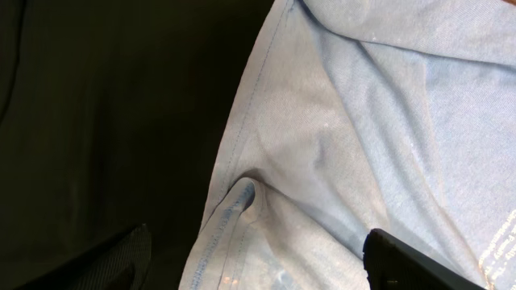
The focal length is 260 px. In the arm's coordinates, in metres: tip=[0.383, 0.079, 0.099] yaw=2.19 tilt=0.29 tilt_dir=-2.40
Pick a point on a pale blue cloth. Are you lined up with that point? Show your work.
Pale blue cloth: at (369, 138)
Spot straight below the gripper: (262, 172)
Offset right in the picture ≈ 0.079 m
Offset up in the picture ≈ 0.023 m
Picture right, in the arm's axes = (cos(yaw), sin(yaw)) = (cos(2.19), sin(2.19)) = (-0.580, 0.814)
Picture up, in the arm's axes = (-sin(yaw), cos(yaw)) = (-0.814, -0.580)
Move = offset right × picture right + offset up × picture up = 0.079 × (-0.580, 0.814) + 0.023 × (-0.814, -0.580) = (-0.065, 0.051) m
Target = tip + move = (0.383, 0.079) + (-0.065, 0.051) = (0.318, 0.130) m
Length of the move = √((-0.065)² + 0.051²) = 0.083 m
Lined up (within 0.02 m)? 0.083 ≥ 0.02, so no
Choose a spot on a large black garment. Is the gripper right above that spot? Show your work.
Large black garment: at (122, 68)
Spot straight below the gripper: (262, 172)
Offset right in the picture ≈ -0.092 m
Offset up in the picture ≈ 0.069 m
Picture right, in the arm's axes = (cos(yaw), sin(yaw)) = (cos(2.19), sin(2.19)) = (-0.580, 0.814)
Picture up, in the arm's axes = (-sin(yaw), cos(yaw)) = (-0.814, -0.580)
Move = offset right × picture right + offset up × picture up = -0.092 × (-0.580, 0.814) + 0.069 × (-0.814, -0.580) = (-0.003, -0.115) m
Target = tip + move = (0.383, 0.079) + (-0.003, -0.115) = (0.380, -0.036) m
Length of the move = √((-0.003)² + (-0.115)²) = 0.115 m
Lined up (within 0.02 m)? 0.115 ≥ 0.02, so no
